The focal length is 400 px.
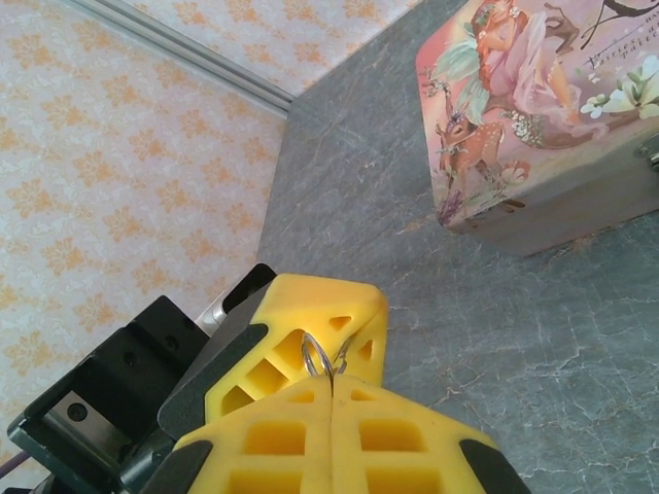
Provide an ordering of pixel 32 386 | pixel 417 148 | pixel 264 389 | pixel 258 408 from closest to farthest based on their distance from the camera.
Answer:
1. pixel 258 408
2. pixel 264 389
3. pixel 417 148
4. pixel 32 386

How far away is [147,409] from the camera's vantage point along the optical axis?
137 mm

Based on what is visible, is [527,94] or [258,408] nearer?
[258,408]

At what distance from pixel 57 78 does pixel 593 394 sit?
2.537 ft

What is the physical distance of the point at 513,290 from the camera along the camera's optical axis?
11.86 inches

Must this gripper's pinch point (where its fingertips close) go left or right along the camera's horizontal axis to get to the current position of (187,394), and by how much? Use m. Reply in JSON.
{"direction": "left", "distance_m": 0.041}

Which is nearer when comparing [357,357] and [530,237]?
[357,357]

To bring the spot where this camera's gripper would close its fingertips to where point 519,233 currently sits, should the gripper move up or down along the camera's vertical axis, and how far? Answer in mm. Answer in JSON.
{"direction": "up", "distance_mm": 42}

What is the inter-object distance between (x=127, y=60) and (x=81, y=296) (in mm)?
398

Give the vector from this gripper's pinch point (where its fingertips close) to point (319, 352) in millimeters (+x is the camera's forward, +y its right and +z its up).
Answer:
(21, -4, 4)

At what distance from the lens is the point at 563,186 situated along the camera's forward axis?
212mm

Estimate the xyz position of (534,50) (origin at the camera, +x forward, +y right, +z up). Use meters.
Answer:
(0.240, 0.121, 0.116)

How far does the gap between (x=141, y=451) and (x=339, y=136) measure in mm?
521

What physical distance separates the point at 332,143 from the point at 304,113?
0.153 m

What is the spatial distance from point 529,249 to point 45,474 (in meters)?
0.661

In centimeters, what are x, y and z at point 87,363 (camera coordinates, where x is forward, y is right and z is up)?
(13.6, -8.4, -4.1)

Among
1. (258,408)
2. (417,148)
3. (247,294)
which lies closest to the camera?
(258,408)

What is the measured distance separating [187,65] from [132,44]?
0.305 feet

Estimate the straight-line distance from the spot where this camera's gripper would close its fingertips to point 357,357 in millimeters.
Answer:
27

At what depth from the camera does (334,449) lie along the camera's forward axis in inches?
2.44

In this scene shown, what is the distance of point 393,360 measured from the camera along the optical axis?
0.380 m

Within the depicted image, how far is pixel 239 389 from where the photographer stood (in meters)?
0.116

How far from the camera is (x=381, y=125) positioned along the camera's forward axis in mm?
508

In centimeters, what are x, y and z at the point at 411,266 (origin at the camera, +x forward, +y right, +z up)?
(39.7, 7.6, -2.2)

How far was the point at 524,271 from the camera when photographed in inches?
11.75

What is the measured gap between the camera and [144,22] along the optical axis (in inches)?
26.42

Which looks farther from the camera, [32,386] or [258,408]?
[32,386]
